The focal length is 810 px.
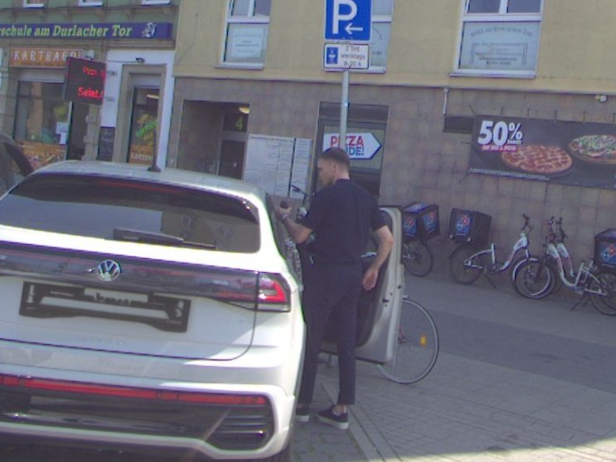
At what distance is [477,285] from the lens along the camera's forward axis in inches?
530

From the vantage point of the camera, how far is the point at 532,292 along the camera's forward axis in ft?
41.1

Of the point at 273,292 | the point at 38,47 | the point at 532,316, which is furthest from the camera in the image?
the point at 38,47

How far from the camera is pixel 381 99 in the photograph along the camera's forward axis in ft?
50.0

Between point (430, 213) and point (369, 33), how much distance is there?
6.77 m

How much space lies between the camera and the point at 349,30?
23.1 ft

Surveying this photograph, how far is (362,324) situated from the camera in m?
5.53

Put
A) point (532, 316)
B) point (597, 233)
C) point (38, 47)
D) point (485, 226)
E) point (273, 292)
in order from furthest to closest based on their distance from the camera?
point (38, 47)
point (485, 226)
point (597, 233)
point (532, 316)
point (273, 292)

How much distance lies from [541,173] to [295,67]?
18.7 ft

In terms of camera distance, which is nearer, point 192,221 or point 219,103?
point 192,221

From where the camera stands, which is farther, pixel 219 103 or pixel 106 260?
pixel 219 103

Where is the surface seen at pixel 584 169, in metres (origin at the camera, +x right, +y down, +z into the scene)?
(4.51, -0.96, 12.78)

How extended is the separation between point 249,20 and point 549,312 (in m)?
9.38

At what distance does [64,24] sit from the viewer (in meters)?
21.0

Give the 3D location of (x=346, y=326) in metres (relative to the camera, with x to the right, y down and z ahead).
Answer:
(0.26, 0.60, 5.32)

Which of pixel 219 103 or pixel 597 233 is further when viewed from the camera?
pixel 219 103

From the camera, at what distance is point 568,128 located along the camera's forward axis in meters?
12.9

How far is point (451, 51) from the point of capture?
14243 mm

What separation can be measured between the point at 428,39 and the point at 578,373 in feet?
27.1

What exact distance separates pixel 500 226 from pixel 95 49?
1148 cm

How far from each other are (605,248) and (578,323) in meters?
1.31

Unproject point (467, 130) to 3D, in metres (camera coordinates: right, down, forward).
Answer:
(2.84, -1.72, 14.13)

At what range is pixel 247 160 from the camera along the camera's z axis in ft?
56.5
